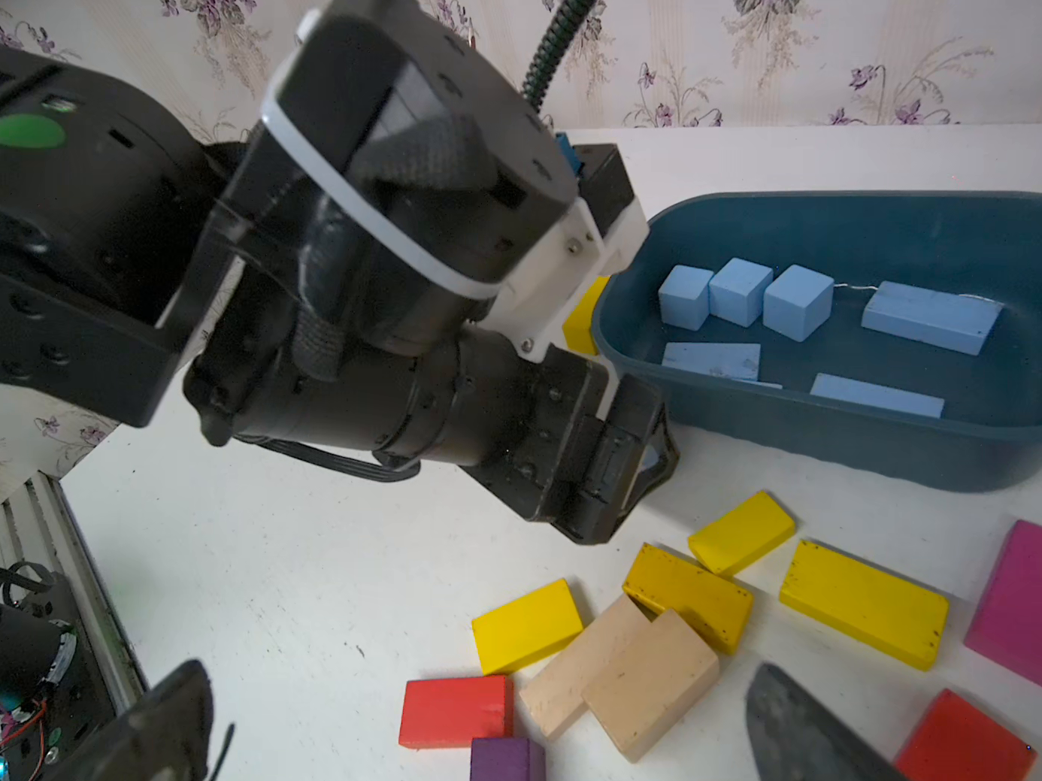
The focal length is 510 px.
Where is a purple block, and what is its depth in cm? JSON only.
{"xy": [505, 775], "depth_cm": 23.4}
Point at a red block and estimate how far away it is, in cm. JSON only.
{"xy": [961, 759], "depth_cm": 19.6}
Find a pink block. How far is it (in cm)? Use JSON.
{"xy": [1037, 603], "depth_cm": 21.6}
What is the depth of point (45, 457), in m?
0.63
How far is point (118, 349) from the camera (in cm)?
12.5
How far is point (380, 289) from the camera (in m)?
0.13
